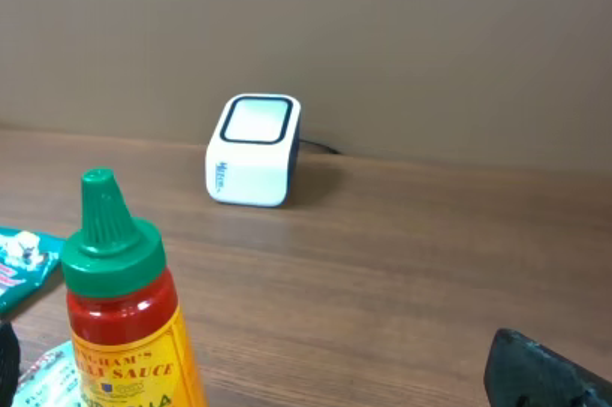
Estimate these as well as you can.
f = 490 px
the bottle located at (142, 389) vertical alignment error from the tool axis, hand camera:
9.1 centimeters down.
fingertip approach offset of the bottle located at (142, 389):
7.1 centimeters.
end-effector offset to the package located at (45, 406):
11.3 centimeters left, 15.2 centimeters down and 11.2 centimeters forward.
